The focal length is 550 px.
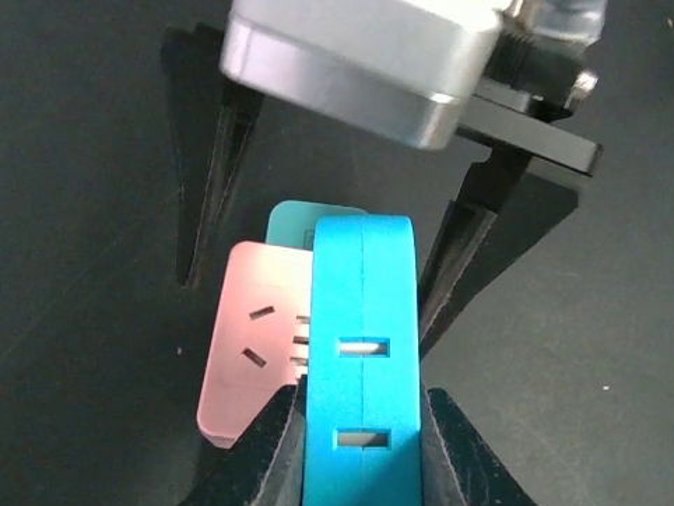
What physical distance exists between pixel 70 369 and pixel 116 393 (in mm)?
23

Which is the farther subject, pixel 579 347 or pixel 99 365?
pixel 579 347

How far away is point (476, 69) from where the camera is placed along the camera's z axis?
0.279 ft

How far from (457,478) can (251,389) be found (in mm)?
100

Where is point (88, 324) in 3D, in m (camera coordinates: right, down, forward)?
(-0.111, 0.032, 0.252)

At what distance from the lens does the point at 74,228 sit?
0.269 m

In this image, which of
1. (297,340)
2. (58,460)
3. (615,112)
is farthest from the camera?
(615,112)

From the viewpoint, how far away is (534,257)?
0.940 feet

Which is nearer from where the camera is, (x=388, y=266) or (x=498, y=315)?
(x=388, y=266)

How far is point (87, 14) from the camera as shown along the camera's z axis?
1.048 ft

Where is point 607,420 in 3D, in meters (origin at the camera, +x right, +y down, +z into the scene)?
(0.128, 0.079, 0.257)

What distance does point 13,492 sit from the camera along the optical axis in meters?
0.225

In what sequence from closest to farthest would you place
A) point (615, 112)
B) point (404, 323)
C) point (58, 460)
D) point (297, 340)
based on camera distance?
point (404, 323)
point (297, 340)
point (58, 460)
point (615, 112)

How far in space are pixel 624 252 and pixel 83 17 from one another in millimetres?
336

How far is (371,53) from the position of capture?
8.4cm

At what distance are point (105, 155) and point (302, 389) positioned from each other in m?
0.235

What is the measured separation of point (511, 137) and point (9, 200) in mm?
244

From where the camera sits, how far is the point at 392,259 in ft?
0.287

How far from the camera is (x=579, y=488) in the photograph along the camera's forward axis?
0.245 meters

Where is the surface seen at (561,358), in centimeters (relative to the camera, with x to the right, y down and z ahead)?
(11.0, 5.2, 26.7)

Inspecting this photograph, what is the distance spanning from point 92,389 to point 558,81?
0.225 meters

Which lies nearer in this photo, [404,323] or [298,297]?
[404,323]

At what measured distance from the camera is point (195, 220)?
16.6 centimetres
